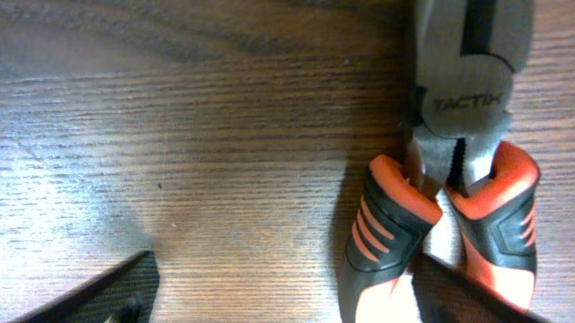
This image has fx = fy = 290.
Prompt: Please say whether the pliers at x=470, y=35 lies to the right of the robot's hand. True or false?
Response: True.

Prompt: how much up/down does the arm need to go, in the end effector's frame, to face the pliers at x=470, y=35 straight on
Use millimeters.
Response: Shift 70 mm up to line up.

